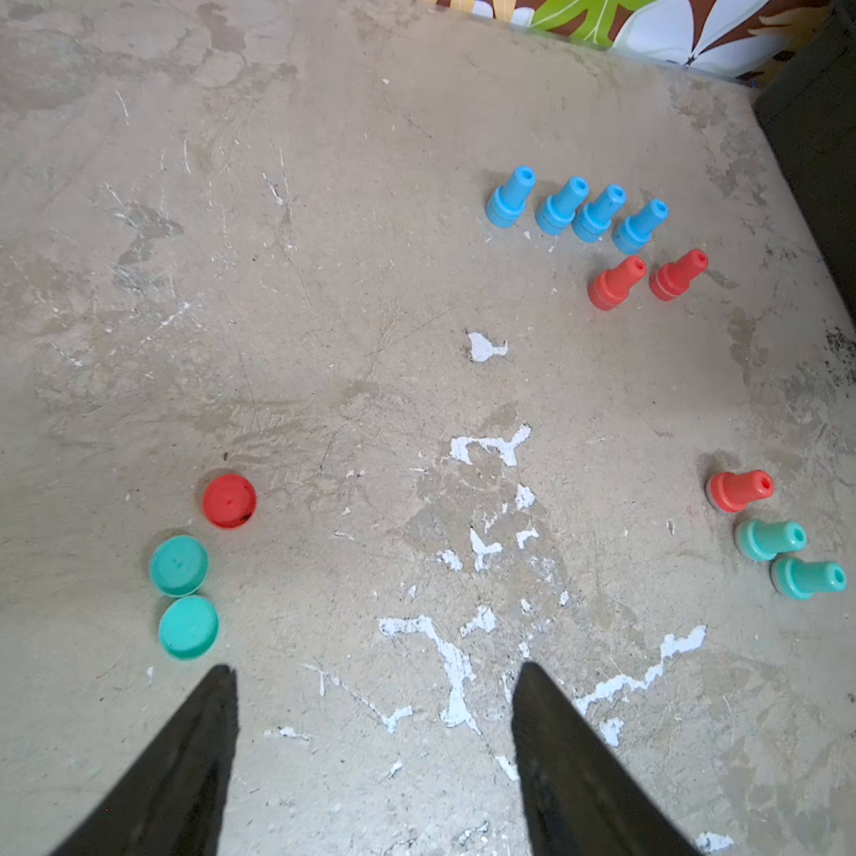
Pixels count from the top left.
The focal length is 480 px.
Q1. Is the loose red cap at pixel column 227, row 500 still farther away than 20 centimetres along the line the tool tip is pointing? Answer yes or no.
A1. No.

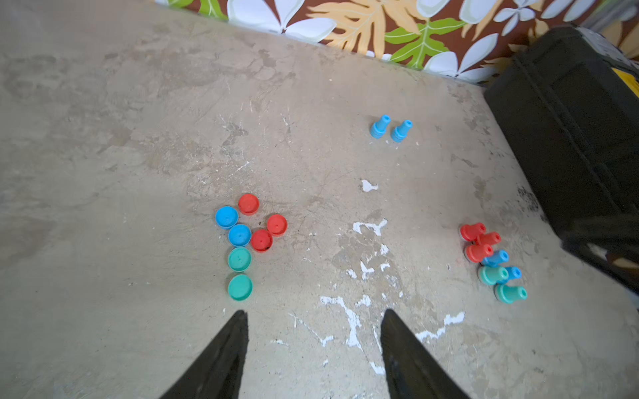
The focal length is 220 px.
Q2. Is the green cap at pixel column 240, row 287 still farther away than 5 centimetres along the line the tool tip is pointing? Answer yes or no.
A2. Yes.

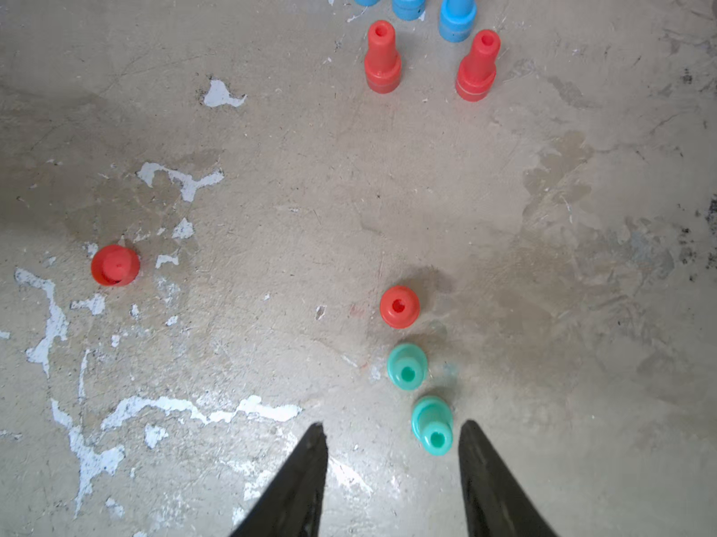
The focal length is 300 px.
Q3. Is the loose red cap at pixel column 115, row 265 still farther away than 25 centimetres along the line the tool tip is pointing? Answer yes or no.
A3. No.

